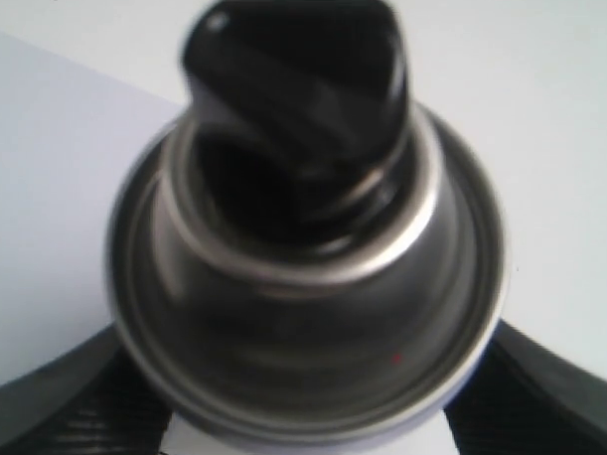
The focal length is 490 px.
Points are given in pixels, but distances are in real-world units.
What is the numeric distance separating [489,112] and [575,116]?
0.173 feet

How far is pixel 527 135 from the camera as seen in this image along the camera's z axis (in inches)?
11.39

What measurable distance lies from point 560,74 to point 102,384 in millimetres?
331

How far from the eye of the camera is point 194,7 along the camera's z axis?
0.33 metres

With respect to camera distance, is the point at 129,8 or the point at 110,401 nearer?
the point at 110,401

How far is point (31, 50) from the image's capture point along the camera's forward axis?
302 millimetres

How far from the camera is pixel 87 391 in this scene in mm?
79

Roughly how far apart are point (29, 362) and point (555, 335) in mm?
235

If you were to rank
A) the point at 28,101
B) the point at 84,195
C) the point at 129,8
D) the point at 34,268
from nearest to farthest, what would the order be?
the point at 34,268 < the point at 84,195 < the point at 28,101 < the point at 129,8

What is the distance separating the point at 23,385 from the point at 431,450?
171mm

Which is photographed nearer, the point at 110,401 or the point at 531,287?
the point at 110,401

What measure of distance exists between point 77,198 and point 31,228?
2.6 cm

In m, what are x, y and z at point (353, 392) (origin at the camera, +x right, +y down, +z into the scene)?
(0.008, 0.027, 0.081)

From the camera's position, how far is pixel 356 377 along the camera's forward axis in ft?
0.27

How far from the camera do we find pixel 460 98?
301mm

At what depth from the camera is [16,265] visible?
0.767 ft

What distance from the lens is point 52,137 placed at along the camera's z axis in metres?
0.27

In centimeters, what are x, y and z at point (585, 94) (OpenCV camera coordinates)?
(17.7, -8.3, 30.8)

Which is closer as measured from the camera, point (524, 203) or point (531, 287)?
point (531, 287)

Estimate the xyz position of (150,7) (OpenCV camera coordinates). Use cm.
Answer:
(-10.3, -14.8, 32.8)

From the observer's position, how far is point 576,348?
0.23 m

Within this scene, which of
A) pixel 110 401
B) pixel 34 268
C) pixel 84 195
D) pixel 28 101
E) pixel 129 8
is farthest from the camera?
pixel 129 8

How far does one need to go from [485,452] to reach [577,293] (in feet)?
0.56
